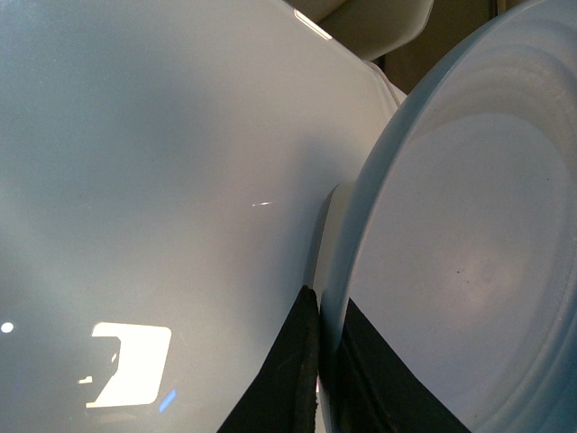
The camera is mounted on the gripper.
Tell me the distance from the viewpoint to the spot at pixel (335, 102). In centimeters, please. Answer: 55.8 cm
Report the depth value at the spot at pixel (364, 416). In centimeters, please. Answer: 7.2 cm
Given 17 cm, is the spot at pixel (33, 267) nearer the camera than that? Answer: no
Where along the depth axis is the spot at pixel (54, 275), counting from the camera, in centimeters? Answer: 31.1 cm
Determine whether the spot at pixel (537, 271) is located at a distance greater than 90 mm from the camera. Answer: yes
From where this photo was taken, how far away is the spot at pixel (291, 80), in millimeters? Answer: 505 mm
